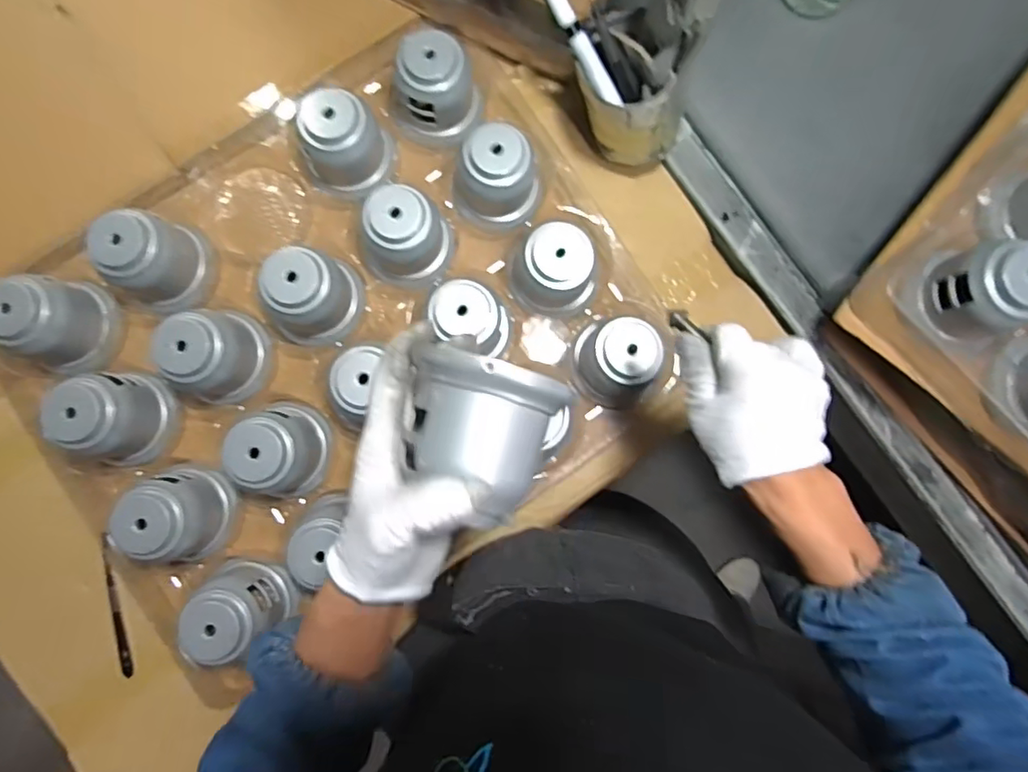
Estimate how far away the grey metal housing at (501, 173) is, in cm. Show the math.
Opposite edges: (496, 121), (496, 223)
Real size: about 9.9 cm
Apparent size = 223 - 121 = 102 px
Focal length: about 580 px
Distance = focal length * real size / apparent size = 580 * 9.9 / 102 = 56.3 cm
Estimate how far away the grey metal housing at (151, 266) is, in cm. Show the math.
Opposite edges: (87, 230), (212, 289)
Real size: about 12.8 cm
Apparent size = sqrt((212 - 87)^2 + (289 - 230)^2) = 138 px
Distance = focal length * real size / apparent size = 580 * 12.8 / 138 = 53.8 cm
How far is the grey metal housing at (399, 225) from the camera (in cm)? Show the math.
Opposite edges: (405, 184), (405, 280)
Real size: about 9.1 cm
Apparent size = 280 - 184 = 96 px
Distance = focal length * real size / apparent size = 580 * 9.1 / 96 = 55.0 cm
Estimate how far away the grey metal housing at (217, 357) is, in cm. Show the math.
Opposite edges: (150, 357), (271, 357)
Real size: about 11.1 cm
Apparent size = 271 - 150 = 121 px
Distance = focal length * real size / apparent size = 580 * 11.1 / 121 = 53.2 cm
